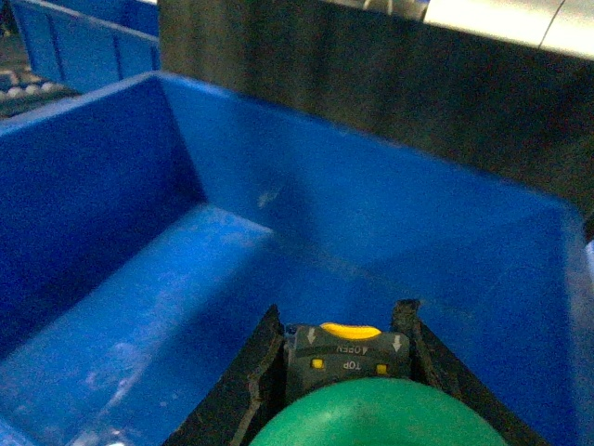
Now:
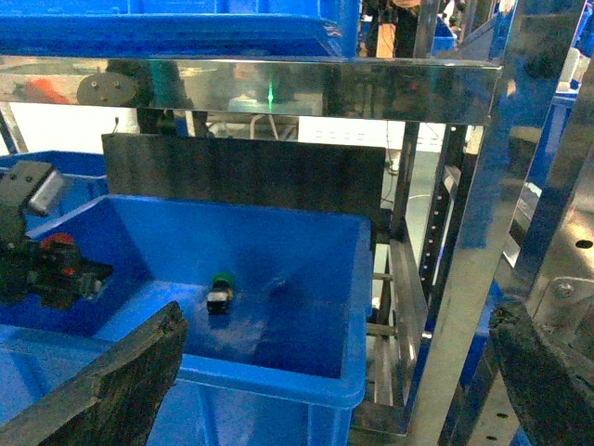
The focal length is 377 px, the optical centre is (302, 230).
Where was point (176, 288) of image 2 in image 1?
[232, 224]
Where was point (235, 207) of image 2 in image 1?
[340, 132]
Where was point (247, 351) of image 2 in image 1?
hidden
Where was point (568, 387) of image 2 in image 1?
on the gripper
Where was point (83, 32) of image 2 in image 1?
out of view
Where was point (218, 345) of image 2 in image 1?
hidden
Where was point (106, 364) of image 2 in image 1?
on the gripper
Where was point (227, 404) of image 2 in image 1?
out of view
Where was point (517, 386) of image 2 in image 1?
on the gripper
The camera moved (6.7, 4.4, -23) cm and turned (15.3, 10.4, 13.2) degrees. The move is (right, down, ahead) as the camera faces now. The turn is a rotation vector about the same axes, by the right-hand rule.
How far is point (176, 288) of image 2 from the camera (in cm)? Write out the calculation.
Same point in image 1: (232, 224)
Lens distortion: small
Corrected for the turn = (232, 224) rotated by (-15.3, -10.4, -13.2) degrees = (167, 355)
Disparity in y = 355 - 288 = 67 px
Pixels from centre = 355 - 230 = 125 px
Depth = (focal length * move down - pixels from centre * move ahead) / disparity = (377 * 4.4 - 125 * (-23)) / 67 = (1658.8 - (-2875)) / 67 = 4533.8 / 67 = 67.7 cm
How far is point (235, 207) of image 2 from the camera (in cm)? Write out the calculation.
Same point in image 1: (340, 132)
Lens distortion: small
Corrected for the turn = (340, 132) rotated by (-15.3, -10.4, -13.2) degrees = (260, 236)
Disparity in y = 236 - 207 = 29 px
Pixels from centre = 236 - 230 = 6 px
Depth = (focal length * move down - pixels from centre * move ahead) / disparity = (377 * 4.4 - 6 * (-23)) / 29 = (1658.8 - (-138)) / 29 = 1796.8 / 29 = 62.0 cm
